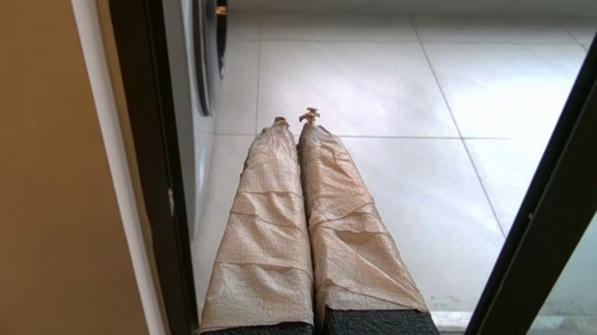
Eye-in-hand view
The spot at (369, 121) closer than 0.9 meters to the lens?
no
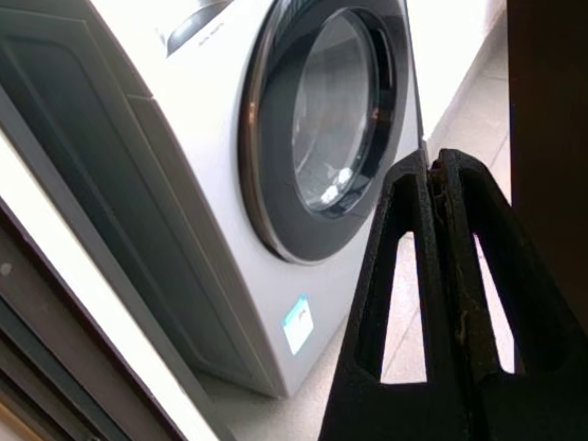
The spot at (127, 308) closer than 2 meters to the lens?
yes
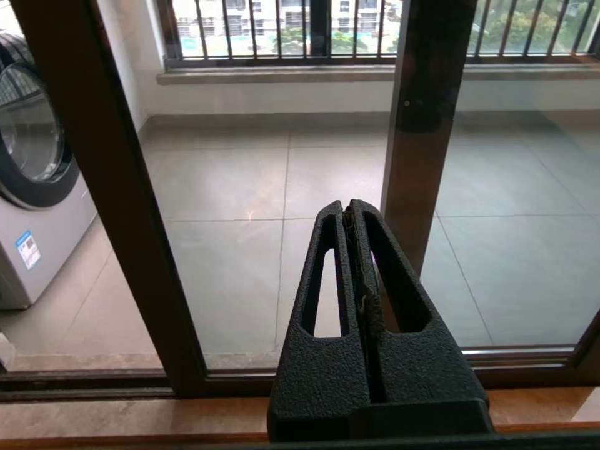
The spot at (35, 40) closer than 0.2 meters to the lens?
no
